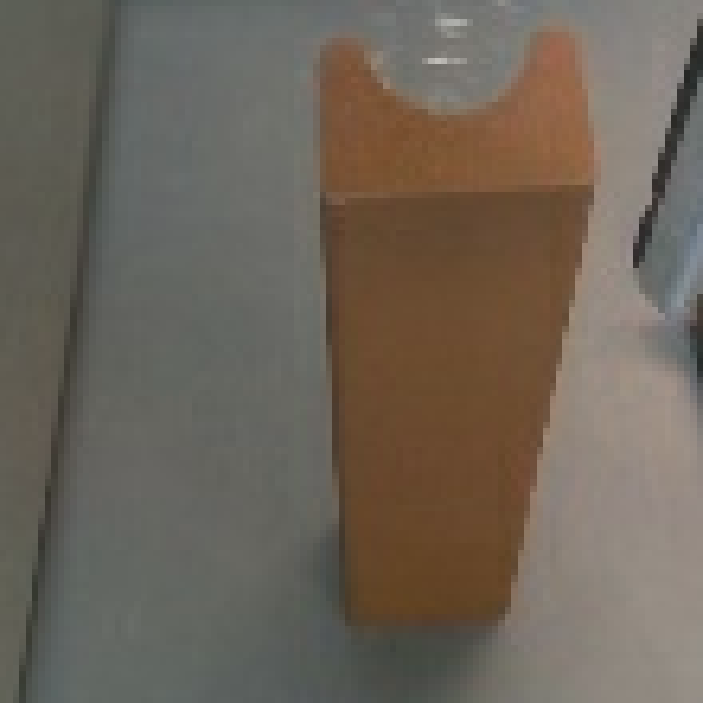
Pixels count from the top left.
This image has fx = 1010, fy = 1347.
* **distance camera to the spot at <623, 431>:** 32 cm
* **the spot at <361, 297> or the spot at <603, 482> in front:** The spot at <361, 297>
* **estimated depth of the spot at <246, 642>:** 29 cm
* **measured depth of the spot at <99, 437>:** 32 cm
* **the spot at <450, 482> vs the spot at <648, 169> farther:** The spot at <648, 169>
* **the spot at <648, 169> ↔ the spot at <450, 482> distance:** 16 cm
